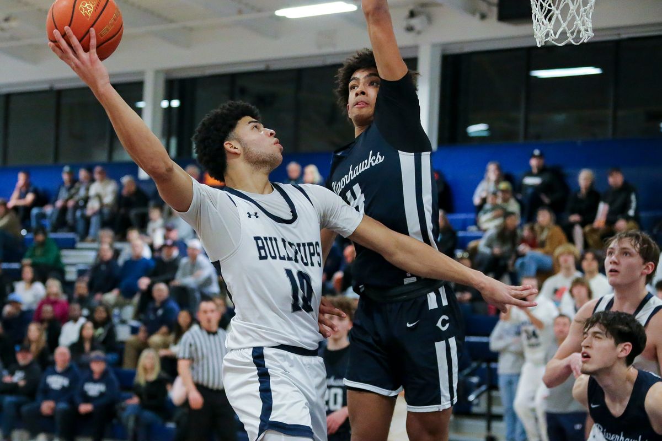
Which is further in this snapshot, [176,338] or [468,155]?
[468,155]

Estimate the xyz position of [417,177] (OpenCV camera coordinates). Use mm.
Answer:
(414, -205, 3994)

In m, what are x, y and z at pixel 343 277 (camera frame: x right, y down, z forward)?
(0.18, 0.79, 11.66)

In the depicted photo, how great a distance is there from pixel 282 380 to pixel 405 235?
911mm

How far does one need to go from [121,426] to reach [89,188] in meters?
7.90

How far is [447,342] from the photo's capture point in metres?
3.95

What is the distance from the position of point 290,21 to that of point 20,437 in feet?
31.9

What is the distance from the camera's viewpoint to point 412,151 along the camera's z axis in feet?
13.2

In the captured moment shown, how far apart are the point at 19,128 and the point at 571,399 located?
1772cm

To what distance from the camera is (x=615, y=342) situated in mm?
4207

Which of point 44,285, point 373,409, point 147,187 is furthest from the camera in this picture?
point 147,187

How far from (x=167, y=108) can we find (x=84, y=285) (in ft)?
20.5

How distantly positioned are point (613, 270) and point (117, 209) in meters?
14.2

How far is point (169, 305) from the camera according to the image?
1207 cm

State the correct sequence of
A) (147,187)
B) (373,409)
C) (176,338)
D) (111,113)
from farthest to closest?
(147,187)
(176,338)
(373,409)
(111,113)

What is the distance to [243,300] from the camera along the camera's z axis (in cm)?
363

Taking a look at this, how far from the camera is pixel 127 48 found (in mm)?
19297

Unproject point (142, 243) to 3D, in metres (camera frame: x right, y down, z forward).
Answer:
(-3.33, 0.41, 14.71)

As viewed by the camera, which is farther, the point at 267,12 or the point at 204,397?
the point at 267,12

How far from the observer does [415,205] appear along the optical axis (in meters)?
3.99

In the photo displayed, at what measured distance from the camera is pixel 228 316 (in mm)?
11438

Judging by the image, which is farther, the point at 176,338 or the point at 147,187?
the point at 147,187

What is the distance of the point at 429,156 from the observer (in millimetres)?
4074
